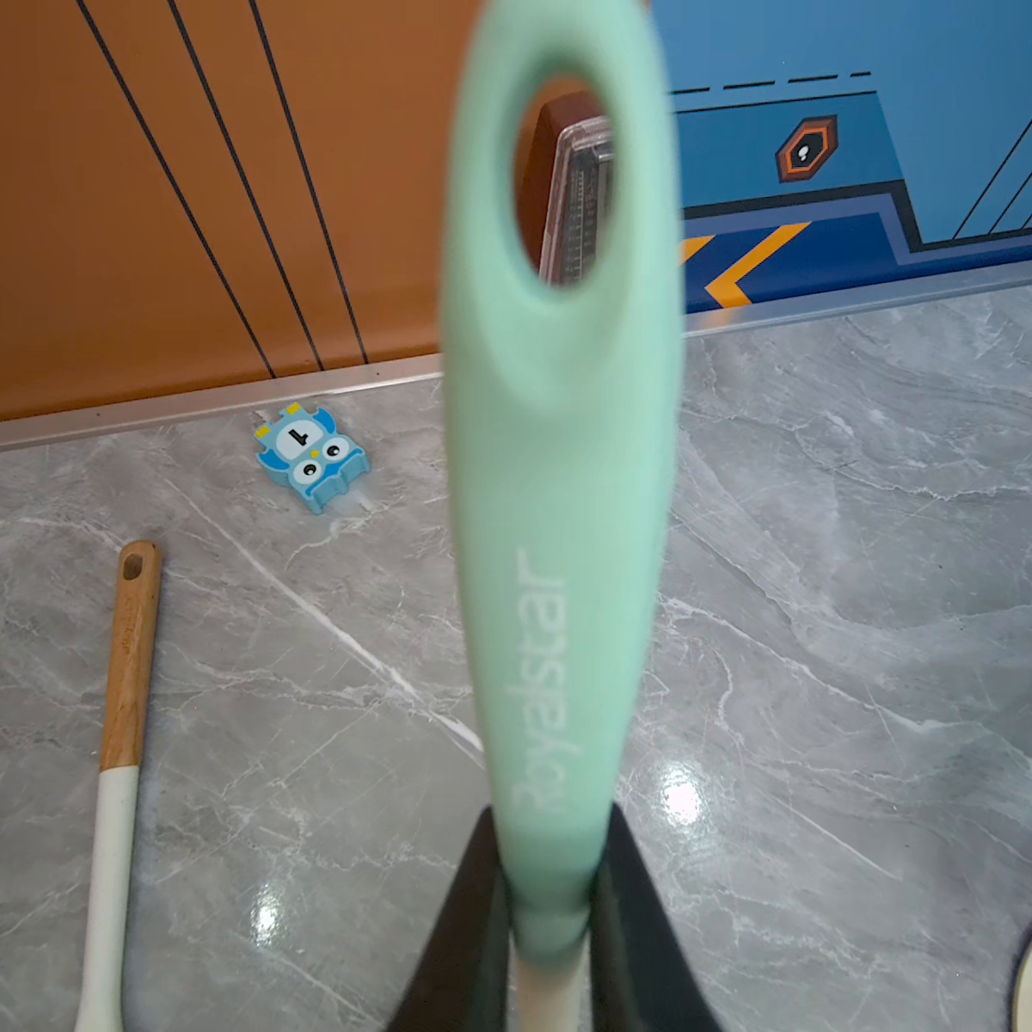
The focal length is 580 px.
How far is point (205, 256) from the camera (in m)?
0.368
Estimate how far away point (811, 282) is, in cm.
52.0
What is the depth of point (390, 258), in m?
0.400
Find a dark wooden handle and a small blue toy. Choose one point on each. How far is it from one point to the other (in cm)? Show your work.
Dark wooden handle: at (138, 561), depth ~ 34.8 cm
Small blue toy: at (316, 460), depth ~ 38.0 cm
Gap in the image plane ~ 11.1 cm
Depth gap = 38.0 - 34.8 = 3.2 cm
Distance = sqrt(gap in the image plane**2 + depth gap**2) = sqrt(11.1**2 + 3.2**2) = 11.6 cm
